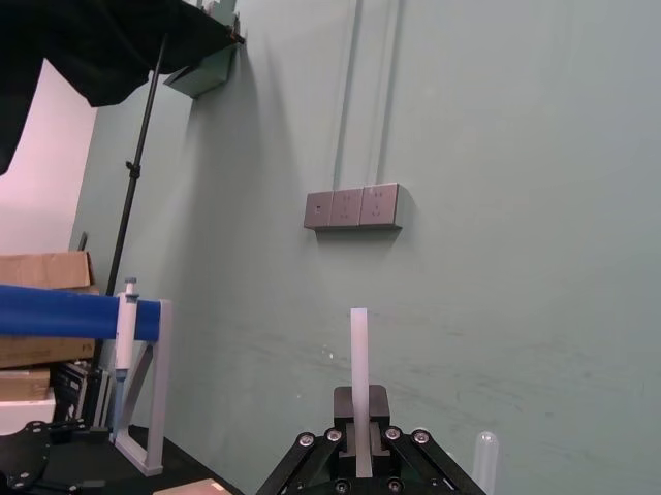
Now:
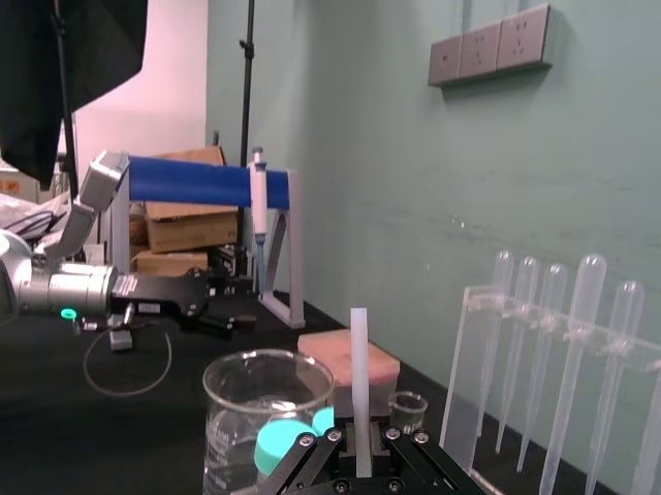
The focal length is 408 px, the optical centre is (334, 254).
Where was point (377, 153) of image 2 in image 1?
[255, 280]
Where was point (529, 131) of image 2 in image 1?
[386, 278]
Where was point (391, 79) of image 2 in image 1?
[272, 216]
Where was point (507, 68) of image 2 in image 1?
[368, 225]
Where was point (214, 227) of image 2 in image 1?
[65, 341]
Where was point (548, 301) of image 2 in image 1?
hidden
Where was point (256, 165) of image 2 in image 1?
[127, 296]
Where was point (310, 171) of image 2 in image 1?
[185, 290]
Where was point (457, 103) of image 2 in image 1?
[328, 246]
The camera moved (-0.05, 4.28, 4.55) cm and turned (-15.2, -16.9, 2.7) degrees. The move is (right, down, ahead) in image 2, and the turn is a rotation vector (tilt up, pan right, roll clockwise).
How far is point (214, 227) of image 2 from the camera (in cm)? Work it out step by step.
In image 1: (65, 341)
Lens distortion: small
Corrected for the turn = (65, 341) rotated by (15.2, 16.9, -2.7) degrees = (218, 235)
Shift in y = 235 - 227 = 8 px, too small to triangulate
Depth ≈ 194.5 cm
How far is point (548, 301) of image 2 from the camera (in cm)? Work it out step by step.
In image 1: hidden, so can't triangulate
Depth ≈ 27.8 cm
